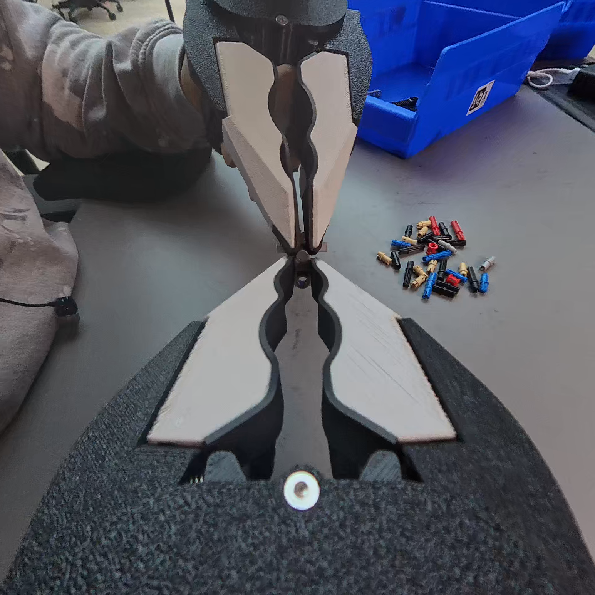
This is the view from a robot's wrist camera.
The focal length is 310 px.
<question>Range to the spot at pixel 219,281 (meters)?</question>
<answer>around 0.238 m</answer>
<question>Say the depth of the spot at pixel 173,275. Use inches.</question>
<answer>around 9.6 in</answer>
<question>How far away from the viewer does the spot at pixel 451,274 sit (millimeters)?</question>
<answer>around 231 mm</answer>
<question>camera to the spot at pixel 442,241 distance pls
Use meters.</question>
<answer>around 0.250 m</answer>
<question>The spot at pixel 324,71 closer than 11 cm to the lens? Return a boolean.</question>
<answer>false</answer>
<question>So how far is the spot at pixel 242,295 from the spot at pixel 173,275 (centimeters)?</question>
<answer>around 15.7 cm</answer>
